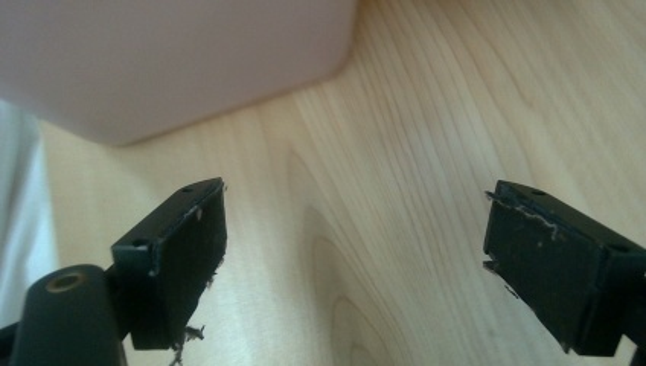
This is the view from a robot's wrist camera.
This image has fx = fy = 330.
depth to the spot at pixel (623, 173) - 17 centimeters
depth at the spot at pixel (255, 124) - 18 centimeters
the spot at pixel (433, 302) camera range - 16 centimeters
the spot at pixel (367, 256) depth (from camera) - 16 centimeters
